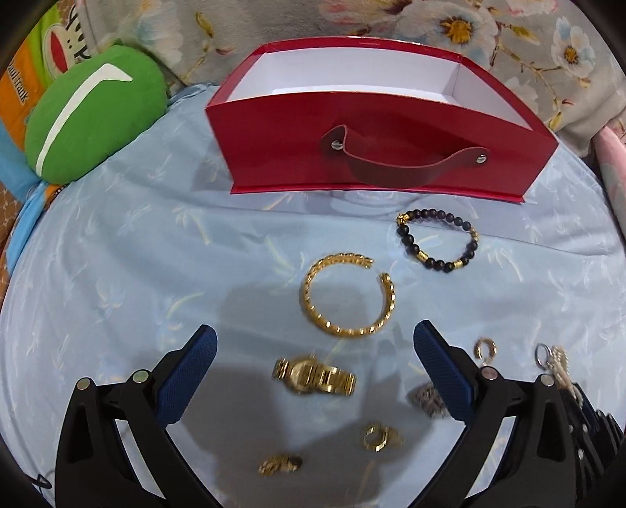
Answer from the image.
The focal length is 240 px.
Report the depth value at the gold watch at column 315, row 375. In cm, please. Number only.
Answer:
11
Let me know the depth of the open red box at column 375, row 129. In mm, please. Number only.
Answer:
152
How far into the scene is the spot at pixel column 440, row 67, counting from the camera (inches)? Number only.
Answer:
10
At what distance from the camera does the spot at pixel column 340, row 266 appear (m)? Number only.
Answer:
0.16
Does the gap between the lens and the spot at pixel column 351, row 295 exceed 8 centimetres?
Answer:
yes
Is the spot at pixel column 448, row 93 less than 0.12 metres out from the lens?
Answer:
no
